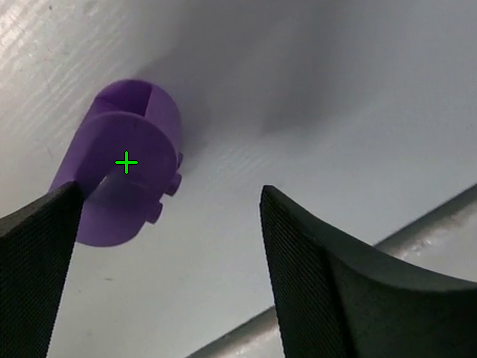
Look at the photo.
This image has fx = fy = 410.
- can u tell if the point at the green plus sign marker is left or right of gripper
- Looks like left.
